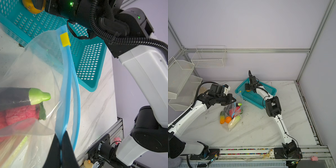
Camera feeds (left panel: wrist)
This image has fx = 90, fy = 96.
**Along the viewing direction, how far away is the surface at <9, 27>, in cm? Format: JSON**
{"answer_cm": 14}

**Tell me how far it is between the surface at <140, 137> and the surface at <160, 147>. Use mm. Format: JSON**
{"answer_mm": 34}

